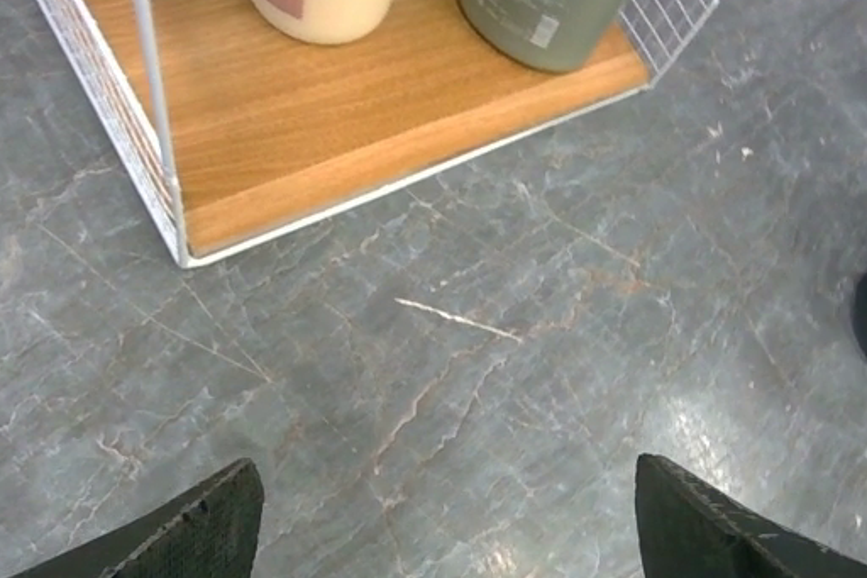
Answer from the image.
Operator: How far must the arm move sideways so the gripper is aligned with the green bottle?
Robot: 1.9 inches to the right, approximately.
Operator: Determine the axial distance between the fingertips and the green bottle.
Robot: 12.1 inches or so.
